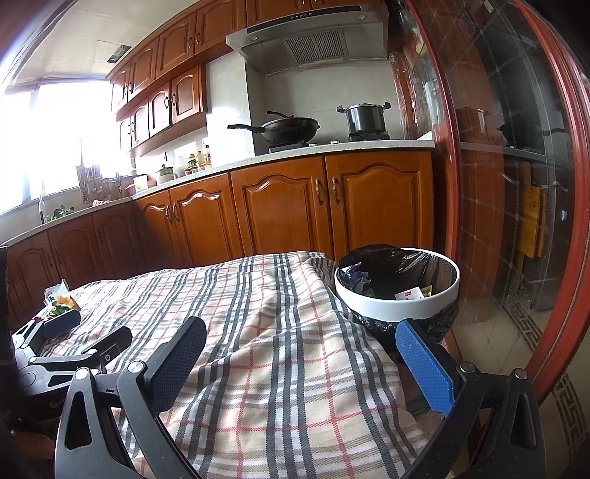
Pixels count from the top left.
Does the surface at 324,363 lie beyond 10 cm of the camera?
yes
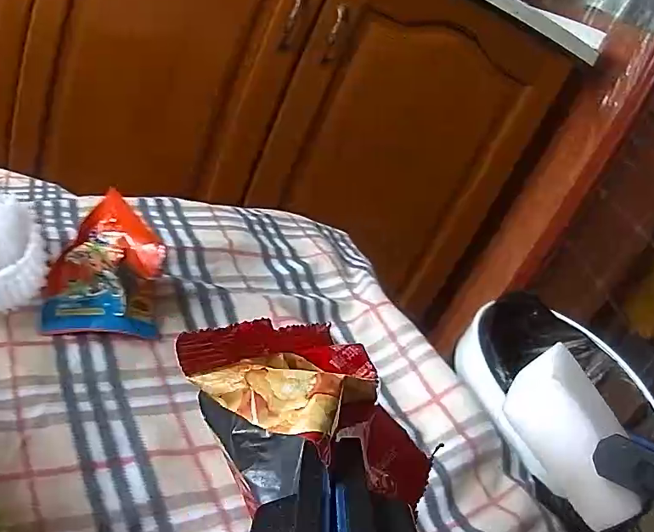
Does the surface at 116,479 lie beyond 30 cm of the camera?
no
